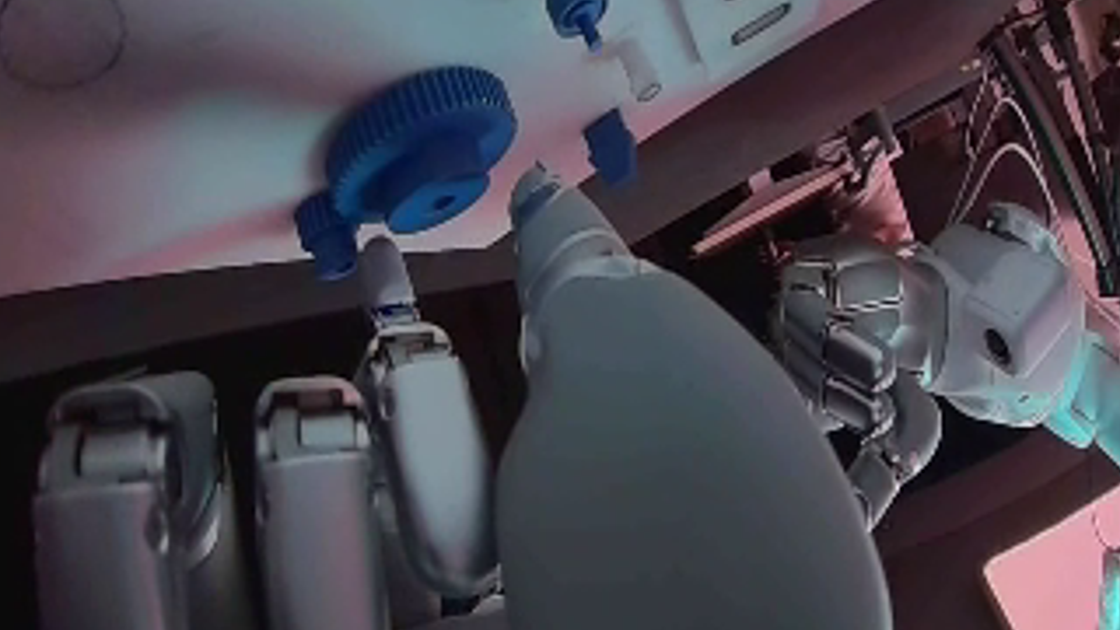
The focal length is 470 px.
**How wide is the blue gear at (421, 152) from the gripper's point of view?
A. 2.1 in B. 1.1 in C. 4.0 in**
A

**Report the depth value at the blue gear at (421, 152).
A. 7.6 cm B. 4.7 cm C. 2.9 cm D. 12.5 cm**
D

